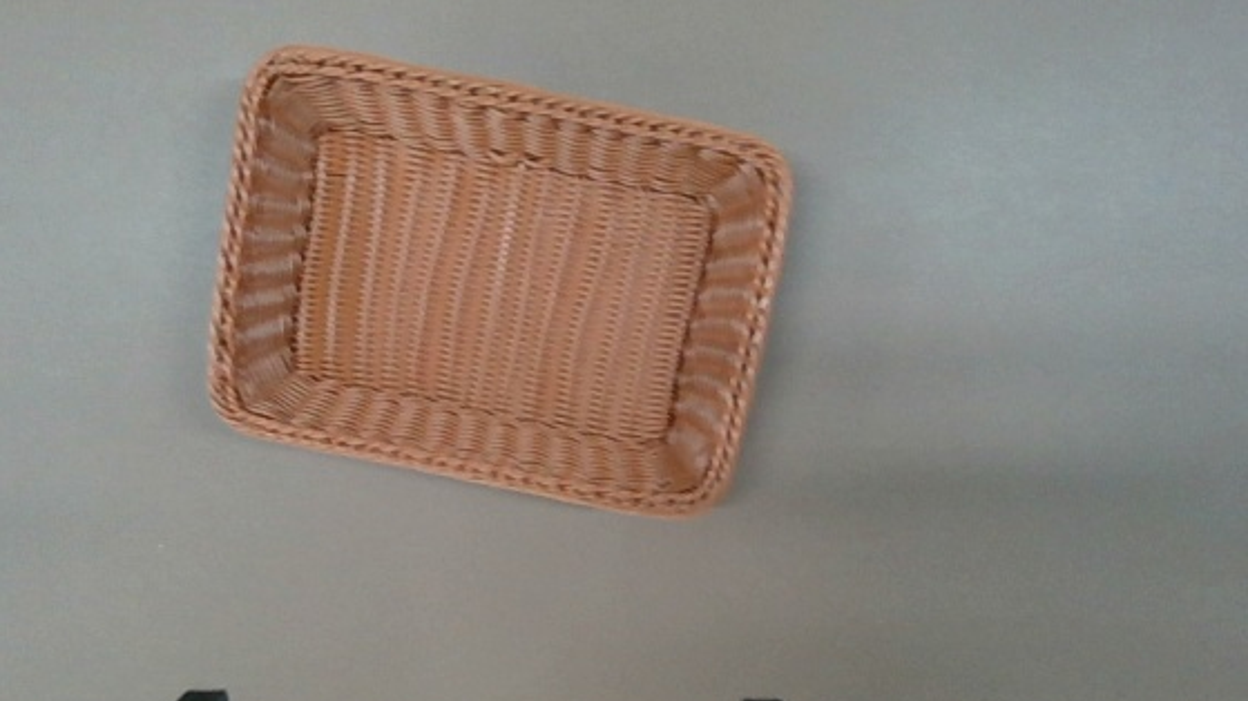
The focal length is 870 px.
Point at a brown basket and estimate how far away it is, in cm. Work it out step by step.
Pixel: (501, 284)
Edges: (227, 227), (762, 338)
Size in pixels = sqrt((762 - 227)^2 + (338 - 227)^2) = 546 px
True size ≈ 34.4 cm
Distance = focal length * true size / size in pixels = 870 * 34.4 / 546 = 54.8 cm
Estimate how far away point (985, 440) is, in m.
0.615
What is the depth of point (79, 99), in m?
0.591
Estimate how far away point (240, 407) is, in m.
0.562
